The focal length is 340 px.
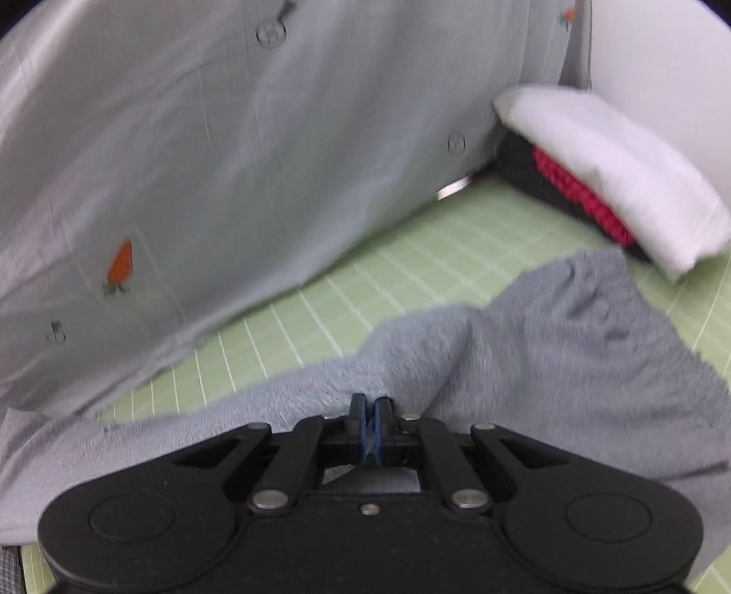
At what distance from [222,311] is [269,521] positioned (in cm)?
36.6

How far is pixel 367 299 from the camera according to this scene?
14.29 inches

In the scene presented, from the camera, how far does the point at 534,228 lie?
380 mm

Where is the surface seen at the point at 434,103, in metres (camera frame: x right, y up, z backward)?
(0.069, 0.237, -0.318)

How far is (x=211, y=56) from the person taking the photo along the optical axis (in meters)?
0.191

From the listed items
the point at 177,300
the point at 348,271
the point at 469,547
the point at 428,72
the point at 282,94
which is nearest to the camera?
the point at 469,547

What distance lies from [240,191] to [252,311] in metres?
0.155

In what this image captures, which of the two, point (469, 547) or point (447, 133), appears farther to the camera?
point (447, 133)

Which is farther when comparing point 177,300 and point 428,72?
point 177,300

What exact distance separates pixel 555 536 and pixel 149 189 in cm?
33.2

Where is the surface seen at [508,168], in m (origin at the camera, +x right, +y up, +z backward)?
(0.186, 0.204, -0.407)

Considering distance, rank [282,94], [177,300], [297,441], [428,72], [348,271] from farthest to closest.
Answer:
[348,271]
[177,300]
[428,72]
[282,94]
[297,441]

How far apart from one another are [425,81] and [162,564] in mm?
400

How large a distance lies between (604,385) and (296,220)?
1.088ft

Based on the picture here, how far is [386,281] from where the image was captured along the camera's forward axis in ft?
1.229

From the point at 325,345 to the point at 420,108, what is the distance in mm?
274

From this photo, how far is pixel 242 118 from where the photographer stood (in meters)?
0.243

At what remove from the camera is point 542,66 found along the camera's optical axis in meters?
0.353

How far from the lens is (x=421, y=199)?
16.80 inches

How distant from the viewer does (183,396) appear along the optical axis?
12.94 inches

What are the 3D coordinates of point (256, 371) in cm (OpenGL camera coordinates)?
(-11.9, -5.6, -33.1)

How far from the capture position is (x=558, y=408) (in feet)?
0.709
